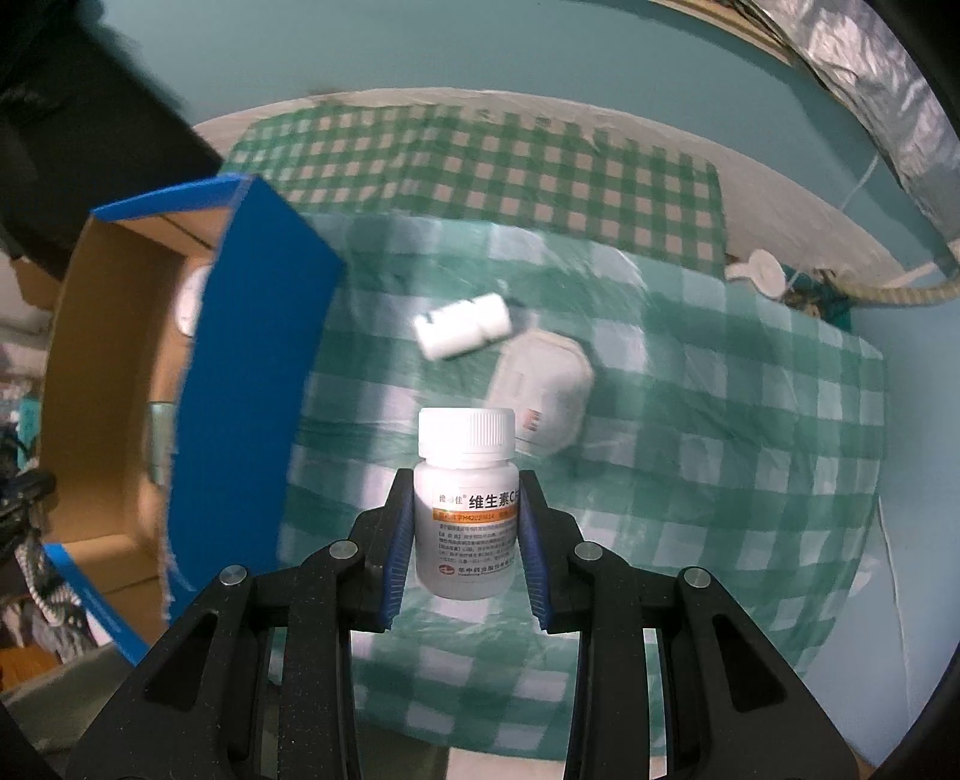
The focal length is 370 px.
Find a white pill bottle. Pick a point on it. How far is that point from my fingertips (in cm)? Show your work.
Where the fingertips would meet: at (467, 490), depth ~ 12.9 cm
White pill bottle: at (465, 480), depth ~ 9.4 cm
Forward = object depth - fingertip depth = 9.4 - 12.9 = -3.5 cm
Right of the fingertips ~ -0.1 cm
Down from the fingertips ~ -1.2 cm
Distance = sqrt(forward**2 + right**2 + down**2) = sqrt((-3.5)**2 + (-0.1)**2 + (-1.2)**2) = 3.7 cm
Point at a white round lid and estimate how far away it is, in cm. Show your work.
Position in the image: (474, 434)
Edge pixels: (419, 434), (515, 434)
Size in the image = 515 - 419 = 96 px
Physical size ~ 2.7 cm
Distance from the camera = focal length * physical size / size in the image = 370 * 2.7 / 96 = 10.4 cm
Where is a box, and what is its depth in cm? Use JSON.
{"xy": [231, 215], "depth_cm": 12.6}
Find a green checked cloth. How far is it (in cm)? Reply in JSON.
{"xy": [438, 161], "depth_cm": 59.0}
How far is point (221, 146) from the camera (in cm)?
80.3
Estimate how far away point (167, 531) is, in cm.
11.4
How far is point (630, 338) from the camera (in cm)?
21.1
